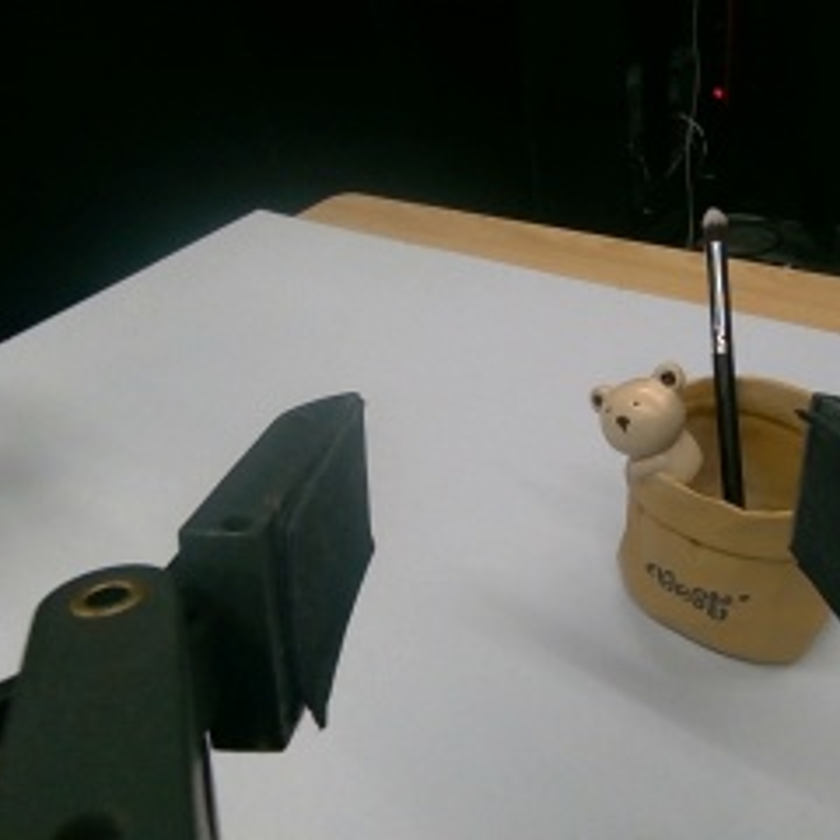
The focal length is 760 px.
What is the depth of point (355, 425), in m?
0.094
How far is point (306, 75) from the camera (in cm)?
116.8
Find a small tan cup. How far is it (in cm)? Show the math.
Position in the image: (715, 582)
Endpoints: (704, 379), (730, 651)
Apparent size = sqrt((730 - 704)^2 + (651 - 379)^2) = 273 px
True size ≈ 9.7 cm
Depth = focal length * true size / apparent size = 760 * 9.7 / 273 = 27.0 cm
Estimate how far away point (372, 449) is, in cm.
40.5
